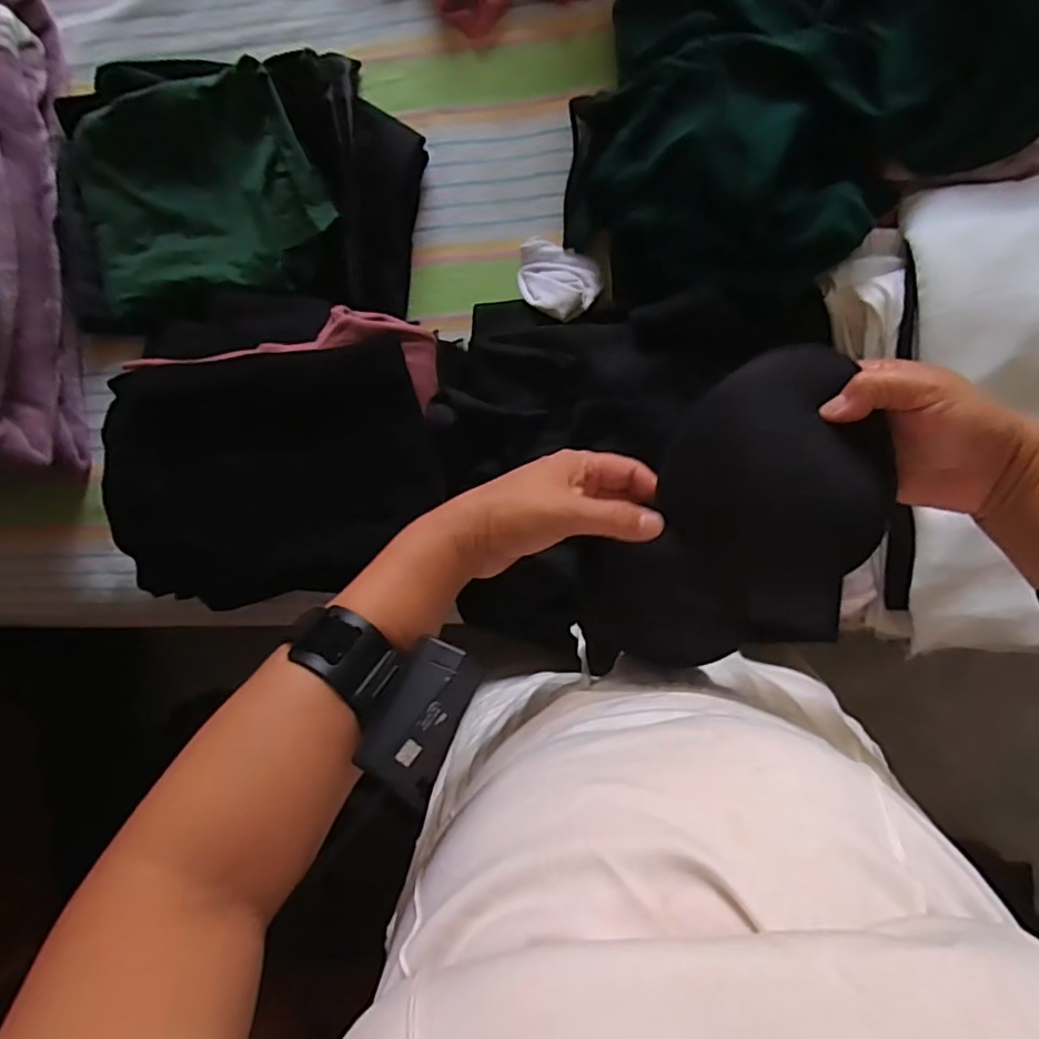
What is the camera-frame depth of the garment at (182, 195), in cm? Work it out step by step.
Edges: (59, 210), (336, 210)
Physical span across the view ≈ 27.1 cm
Apparent span = 336 − 59 = 277 px
Focal length ≈ 630 px
Depth = focal length × physical span ÷ apparent span = 630 × 27.1 ÷ 277 = 61.6 cm
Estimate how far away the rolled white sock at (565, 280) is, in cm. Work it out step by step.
Edges: (520, 254), (603, 290)
Physical span across the view ≈ 8.6 cm
Apparent span = √((603 − 520)² + (290 − 254)²) = 90 px
Depth = focal length × physical span ÷ apparent span = 630 × 8.6 ÷ 90 = 60.2 cm
